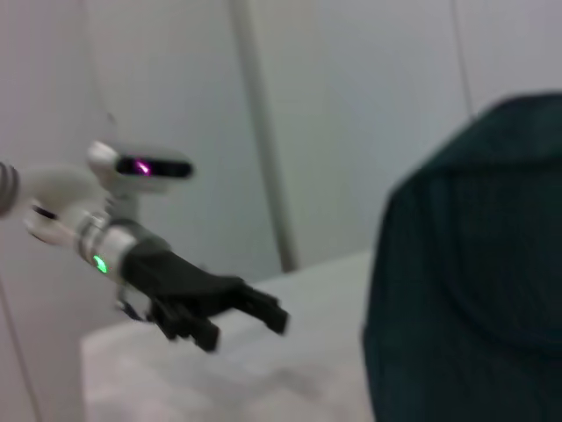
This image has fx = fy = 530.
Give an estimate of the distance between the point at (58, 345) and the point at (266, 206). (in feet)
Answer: 2.2
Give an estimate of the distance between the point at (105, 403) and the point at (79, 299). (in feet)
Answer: 3.3
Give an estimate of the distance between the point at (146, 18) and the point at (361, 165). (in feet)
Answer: 2.4
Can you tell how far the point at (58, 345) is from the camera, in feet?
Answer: 4.7
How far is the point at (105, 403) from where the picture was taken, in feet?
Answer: 1.7
